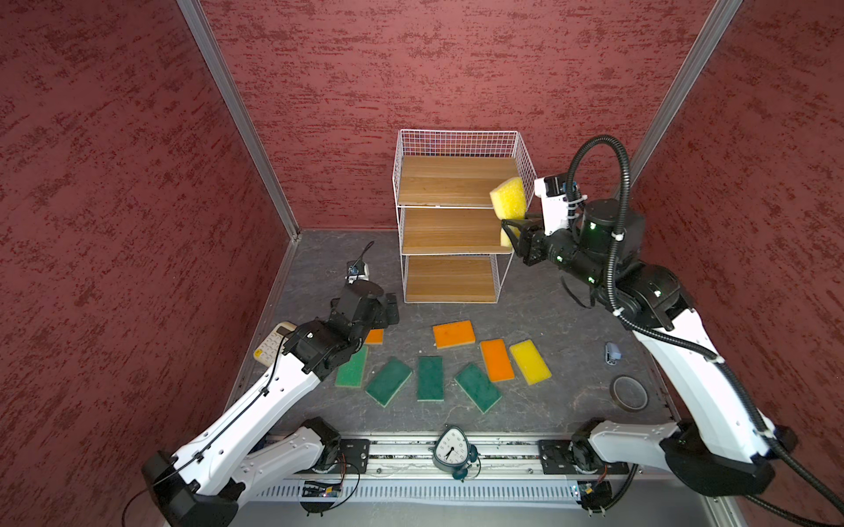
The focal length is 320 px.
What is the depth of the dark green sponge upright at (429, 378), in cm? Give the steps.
Actual span ~ 11.8 cm
Endpoints: (429, 355), (429, 401)
Span in the image = 401 - 355 = 46 px
Depth = focal length * actual span / span in the image = 320 * 11.8 / 46 = 82.1 cm
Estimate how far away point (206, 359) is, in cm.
80.3
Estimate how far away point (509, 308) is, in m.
1.031
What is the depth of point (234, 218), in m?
0.912
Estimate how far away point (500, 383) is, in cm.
86.9
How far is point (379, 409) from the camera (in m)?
0.826
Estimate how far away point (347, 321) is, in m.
0.526
